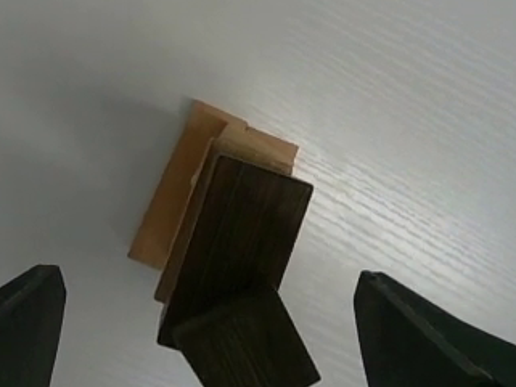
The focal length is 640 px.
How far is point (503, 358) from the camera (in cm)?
9.1
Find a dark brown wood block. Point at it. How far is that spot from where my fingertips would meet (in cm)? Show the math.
Where the fingertips would meet: at (204, 287), depth ~ 14.9 cm
Dark brown wood block: at (245, 349), depth ~ 17.5 cm
Ahead = object depth - fingertip depth = 17.5 - 14.9 = 2.6 cm
Right of the fingertips ~ 1.1 cm
Down from the fingertips ~ 2.1 cm
Distance = sqrt(ahead**2 + right**2 + down**2) = sqrt(2.6**2 + 1.1**2 + 2.1**2) = 3.5 cm
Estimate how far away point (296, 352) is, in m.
0.174
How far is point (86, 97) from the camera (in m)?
0.279
